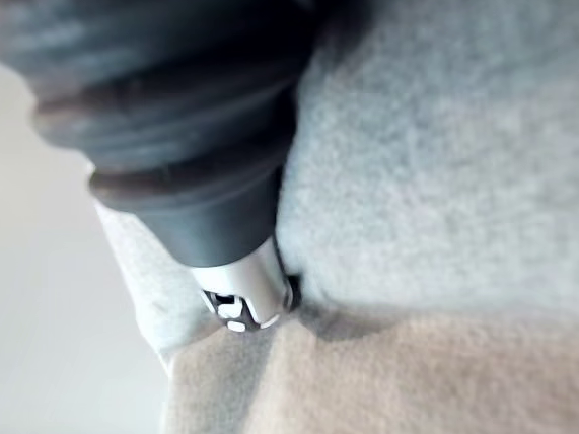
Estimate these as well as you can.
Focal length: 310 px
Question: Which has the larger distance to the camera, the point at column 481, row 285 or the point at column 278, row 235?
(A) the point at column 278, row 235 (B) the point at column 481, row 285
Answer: (A) the point at column 278, row 235

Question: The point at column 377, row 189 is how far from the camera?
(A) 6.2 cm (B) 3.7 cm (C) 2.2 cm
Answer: (A) 6.2 cm

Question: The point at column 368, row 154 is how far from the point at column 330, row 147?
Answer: 0.9 cm.

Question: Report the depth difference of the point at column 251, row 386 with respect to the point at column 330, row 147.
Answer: 2.9 cm.

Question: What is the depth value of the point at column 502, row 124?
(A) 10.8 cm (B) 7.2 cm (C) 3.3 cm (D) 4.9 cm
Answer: (D) 4.9 cm

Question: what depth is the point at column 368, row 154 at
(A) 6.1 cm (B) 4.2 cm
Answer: (A) 6.1 cm

